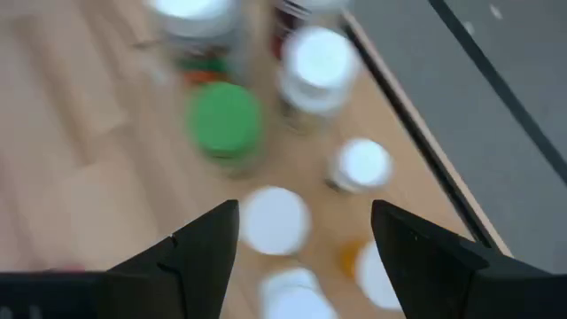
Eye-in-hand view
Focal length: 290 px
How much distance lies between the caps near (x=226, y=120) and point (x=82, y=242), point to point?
Just about 225mm.
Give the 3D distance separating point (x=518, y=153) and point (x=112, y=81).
Close to 1374mm.
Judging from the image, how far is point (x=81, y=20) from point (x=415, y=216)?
~411mm
